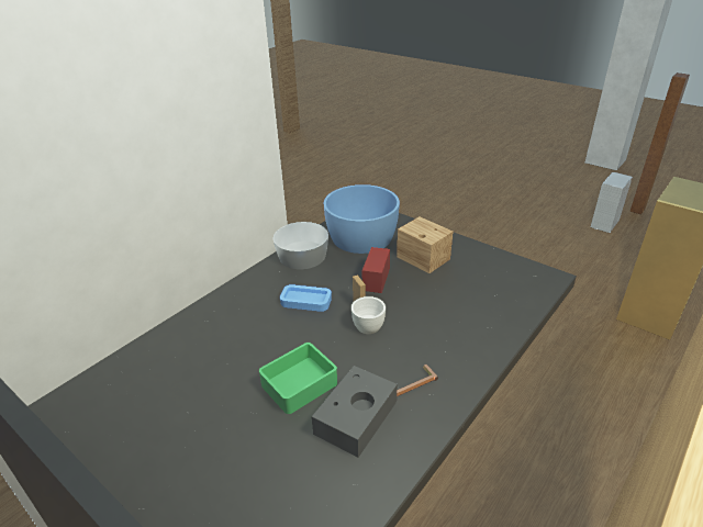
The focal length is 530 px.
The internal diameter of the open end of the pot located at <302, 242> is 106 mm.
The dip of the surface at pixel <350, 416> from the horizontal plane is 0°.
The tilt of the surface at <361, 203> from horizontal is 82°.
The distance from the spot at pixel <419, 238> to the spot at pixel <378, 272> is 116 mm.
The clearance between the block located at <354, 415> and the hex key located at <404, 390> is 6 mm.
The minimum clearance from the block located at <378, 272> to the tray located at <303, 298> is 61 mm.
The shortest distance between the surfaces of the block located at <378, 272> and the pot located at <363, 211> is 39 mm.
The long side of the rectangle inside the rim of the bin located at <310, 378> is 88 mm.
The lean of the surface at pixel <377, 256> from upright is 90°.
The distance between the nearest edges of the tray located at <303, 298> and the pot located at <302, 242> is 66 mm.
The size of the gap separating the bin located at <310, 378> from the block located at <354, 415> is 21 mm.
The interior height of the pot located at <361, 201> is 83 mm.
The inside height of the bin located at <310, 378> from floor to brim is 29 mm.
